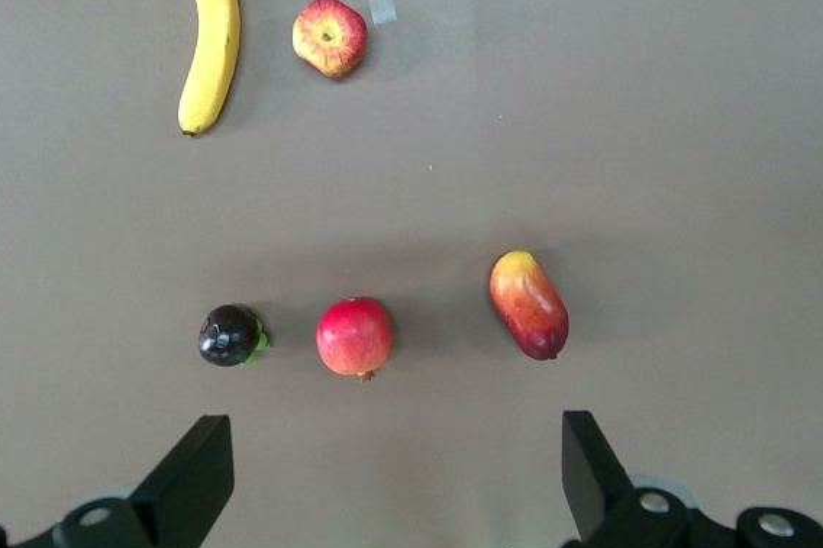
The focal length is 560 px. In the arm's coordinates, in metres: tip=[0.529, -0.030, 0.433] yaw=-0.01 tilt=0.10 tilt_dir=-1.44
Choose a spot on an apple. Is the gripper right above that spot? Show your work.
Apple: at (331, 32)
Going straight down, the gripper lands at: (420, 195)
Error right in the image ≈ -0.078 m
Error up in the image ≈ 0.161 m
Image right, in the arm's axes = (cos(yaw), sin(yaw)) = (cos(-0.01), sin(-0.01)) = (1.000, -0.010)
Image up, in the arm's axes = (-sin(yaw), cos(yaw)) = (0.010, 1.000)
Move = error right × image right + error up × image up = -0.078 × (1.000, -0.010) + 0.161 × (0.010, 1.000) = (-0.076, 0.162) m
New position = tip + move = (0.529, -0.030) + (-0.076, 0.162) = (0.453, 0.132) m
Distance to move = √((-0.076)² + 0.162²) = 0.179 m
Lined up (within 0.02 m)? 0.179 ≥ 0.02, so no
